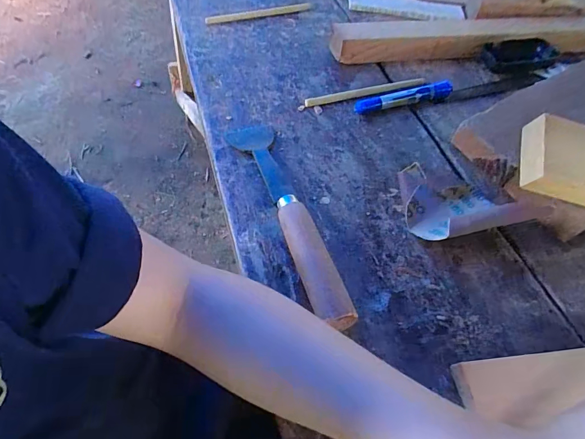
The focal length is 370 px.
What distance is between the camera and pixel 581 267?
0.368 metres

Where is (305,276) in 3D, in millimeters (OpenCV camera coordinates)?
(11, 48, 316)

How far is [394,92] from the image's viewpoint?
0.484 metres

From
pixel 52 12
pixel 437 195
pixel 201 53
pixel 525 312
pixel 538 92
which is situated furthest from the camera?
pixel 52 12

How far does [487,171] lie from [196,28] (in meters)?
0.478

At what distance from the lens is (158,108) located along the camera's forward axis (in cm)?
148.6

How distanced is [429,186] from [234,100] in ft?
0.873

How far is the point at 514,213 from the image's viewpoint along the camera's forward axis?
1.152ft

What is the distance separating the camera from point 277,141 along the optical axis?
1.443 feet

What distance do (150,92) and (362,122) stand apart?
4.536 ft

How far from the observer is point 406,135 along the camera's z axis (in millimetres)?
456

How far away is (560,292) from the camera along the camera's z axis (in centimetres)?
35.4

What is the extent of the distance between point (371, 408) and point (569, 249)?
318 millimetres

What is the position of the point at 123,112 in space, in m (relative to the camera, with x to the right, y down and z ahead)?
(-0.681, -0.429, 1.497)

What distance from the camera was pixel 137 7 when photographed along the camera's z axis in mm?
1980

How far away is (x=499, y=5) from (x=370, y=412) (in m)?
0.654

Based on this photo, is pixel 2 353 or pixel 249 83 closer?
pixel 2 353

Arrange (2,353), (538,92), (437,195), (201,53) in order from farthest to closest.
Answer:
(201,53), (538,92), (437,195), (2,353)

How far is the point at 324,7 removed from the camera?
0.618m

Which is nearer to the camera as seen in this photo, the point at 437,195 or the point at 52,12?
the point at 437,195

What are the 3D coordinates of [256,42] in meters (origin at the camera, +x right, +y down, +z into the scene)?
(-0.054, -0.266, 0.559)

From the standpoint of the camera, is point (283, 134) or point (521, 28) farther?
point (521, 28)

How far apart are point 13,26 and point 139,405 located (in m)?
2.319
